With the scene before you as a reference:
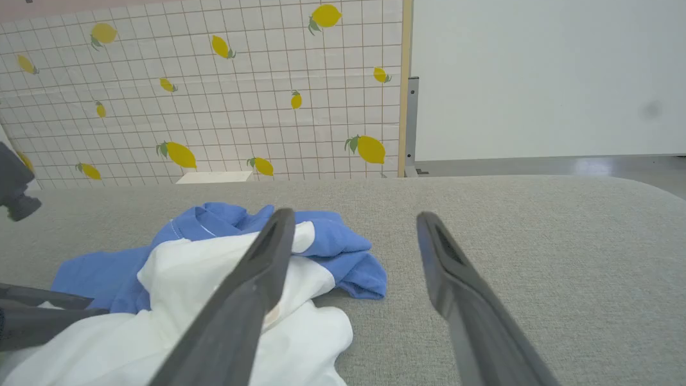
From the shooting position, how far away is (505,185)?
408 millimetres

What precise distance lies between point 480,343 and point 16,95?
4.442 ft

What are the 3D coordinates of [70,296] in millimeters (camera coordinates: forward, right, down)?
(246, -218, 83)

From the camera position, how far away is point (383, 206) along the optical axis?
0.367 m

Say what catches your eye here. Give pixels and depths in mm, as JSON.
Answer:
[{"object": "lemon-patterned tiled wall", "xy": [222, 88], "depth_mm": 870}]

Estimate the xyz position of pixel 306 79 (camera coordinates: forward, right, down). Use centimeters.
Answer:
(84.4, -9.7, -30.3)

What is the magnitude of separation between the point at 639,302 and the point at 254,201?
1.235 feet

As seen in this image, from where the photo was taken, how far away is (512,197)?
0.376 metres

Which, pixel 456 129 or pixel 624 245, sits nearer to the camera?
pixel 624 245

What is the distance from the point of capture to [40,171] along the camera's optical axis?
1.023 m

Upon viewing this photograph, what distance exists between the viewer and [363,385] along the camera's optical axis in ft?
0.623

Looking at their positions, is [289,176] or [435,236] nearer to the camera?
[435,236]

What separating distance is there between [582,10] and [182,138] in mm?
1233

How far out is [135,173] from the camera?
102.2 cm

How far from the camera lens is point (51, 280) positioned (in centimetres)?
28.2

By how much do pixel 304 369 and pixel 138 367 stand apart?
3.45 inches

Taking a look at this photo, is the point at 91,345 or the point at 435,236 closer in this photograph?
the point at 435,236

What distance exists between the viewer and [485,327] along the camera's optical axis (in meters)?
0.067
